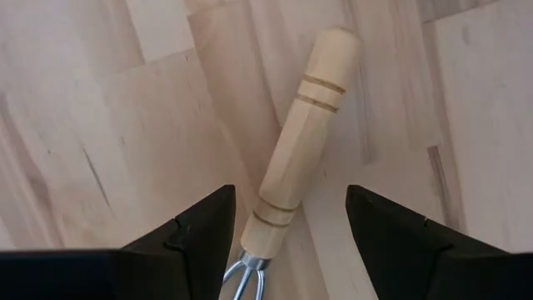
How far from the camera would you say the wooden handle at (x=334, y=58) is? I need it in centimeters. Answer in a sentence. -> From the lens, the wooden handle at (x=334, y=58) is about 9.5 cm away.
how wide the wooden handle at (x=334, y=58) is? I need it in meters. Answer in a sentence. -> The width across the wooden handle at (x=334, y=58) works out to 0.017 m.
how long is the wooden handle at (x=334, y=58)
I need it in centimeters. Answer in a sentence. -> At its longest, the wooden handle at (x=334, y=58) measures roughly 9.4 cm.
